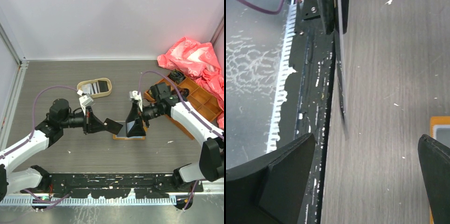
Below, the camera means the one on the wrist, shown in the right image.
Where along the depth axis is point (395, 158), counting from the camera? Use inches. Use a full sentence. From where the picture was taken, point (395, 158) is about 10.9 in away.
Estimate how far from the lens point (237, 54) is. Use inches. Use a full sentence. Point (237, 54) has a depth from the camera of 21.2 in.
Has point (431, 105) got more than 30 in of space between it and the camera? No
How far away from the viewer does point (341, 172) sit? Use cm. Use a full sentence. The camera sees point (341, 172) at a depth of 31.6 cm.
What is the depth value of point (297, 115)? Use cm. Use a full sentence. The distance between the lens and point (297, 115) is 38.9 cm.
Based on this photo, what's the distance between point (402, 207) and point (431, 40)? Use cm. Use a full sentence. The segment joining point (402, 207) and point (431, 40) has a length of 24.5 cm.
